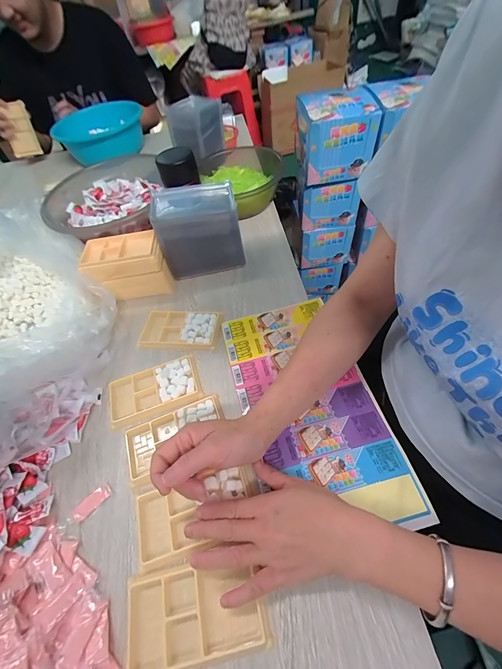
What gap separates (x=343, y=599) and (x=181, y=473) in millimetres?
197

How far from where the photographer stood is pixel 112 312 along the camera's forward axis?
49.0 centimetres

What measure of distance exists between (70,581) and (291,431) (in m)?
0.285

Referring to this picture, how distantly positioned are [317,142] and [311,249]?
0.928ft

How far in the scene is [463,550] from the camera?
9.66 inches

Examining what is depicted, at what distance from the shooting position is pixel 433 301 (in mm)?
256

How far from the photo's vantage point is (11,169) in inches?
44.46

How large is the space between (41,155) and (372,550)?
4.851 feet

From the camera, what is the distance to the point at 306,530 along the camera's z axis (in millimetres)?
274

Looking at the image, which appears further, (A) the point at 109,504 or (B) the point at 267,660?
(A) the point at 109,504

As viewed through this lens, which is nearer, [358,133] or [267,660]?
[267,660]

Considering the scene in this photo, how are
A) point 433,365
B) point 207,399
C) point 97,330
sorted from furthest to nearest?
point 97,330 → point 207,399 → point 433,365

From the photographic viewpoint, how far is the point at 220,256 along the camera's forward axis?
554mm

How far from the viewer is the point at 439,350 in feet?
0.865

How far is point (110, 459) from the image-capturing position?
39.7cm

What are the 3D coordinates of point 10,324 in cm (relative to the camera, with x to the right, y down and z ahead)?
(-47.0, -1.9, 57.7)

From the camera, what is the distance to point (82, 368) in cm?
43.5

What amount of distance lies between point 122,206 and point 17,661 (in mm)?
746

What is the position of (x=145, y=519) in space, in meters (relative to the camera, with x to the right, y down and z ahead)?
(-0.122, 0.214, 0.342)

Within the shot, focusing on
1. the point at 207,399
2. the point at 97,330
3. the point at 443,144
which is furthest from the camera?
the point at 97,330

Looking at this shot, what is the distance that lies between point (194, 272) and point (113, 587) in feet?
1.544

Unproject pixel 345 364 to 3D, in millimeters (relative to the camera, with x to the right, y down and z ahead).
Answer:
(119, 37, 370)
